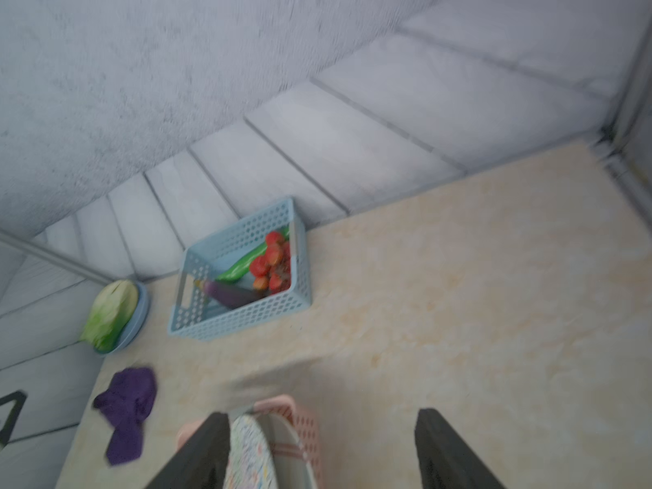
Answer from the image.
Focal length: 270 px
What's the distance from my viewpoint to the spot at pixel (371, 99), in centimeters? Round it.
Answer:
40
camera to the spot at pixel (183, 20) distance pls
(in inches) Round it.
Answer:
13
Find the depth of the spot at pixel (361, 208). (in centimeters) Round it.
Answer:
56
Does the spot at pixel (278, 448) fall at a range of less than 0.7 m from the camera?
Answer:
yes
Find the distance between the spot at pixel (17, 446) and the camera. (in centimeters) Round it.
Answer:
55
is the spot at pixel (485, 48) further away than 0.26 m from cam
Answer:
yes
